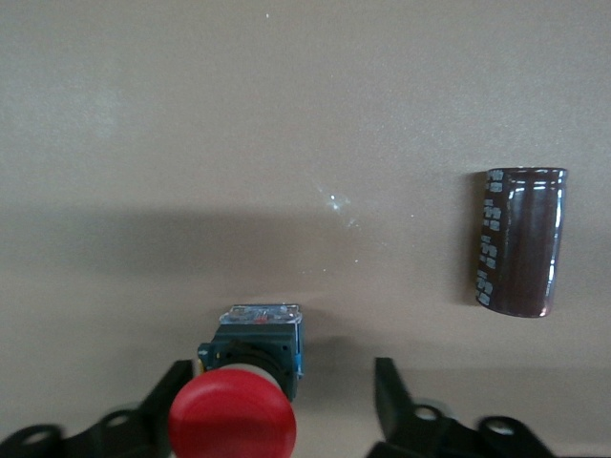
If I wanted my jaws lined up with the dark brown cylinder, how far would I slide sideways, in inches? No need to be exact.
Roughly 4in to the right.
